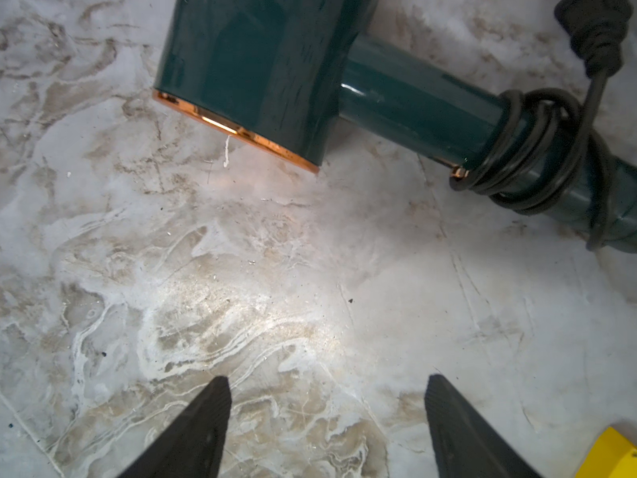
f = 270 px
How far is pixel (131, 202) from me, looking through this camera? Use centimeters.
Around 18.1 cm.

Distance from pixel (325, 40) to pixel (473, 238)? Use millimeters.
Just about 127 mm.

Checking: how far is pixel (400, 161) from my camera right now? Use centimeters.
Close to 15.5 cm.

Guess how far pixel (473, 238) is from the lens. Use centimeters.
The depth is 15.6 cm.

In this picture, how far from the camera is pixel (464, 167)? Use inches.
Around 4.7 in.

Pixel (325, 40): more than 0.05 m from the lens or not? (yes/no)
yes

